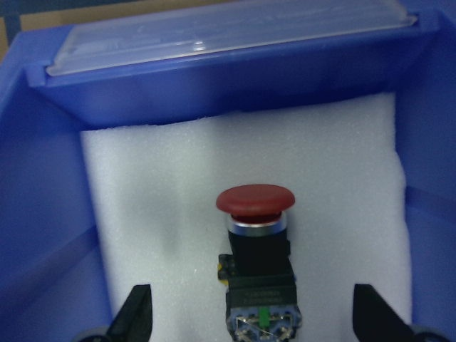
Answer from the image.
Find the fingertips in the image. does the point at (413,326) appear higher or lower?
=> lower
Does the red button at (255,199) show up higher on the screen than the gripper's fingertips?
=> yes
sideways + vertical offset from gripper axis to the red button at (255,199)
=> right by 0.0 in, then up by 1.7 in
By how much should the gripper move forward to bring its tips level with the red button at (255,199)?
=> 0.4 in
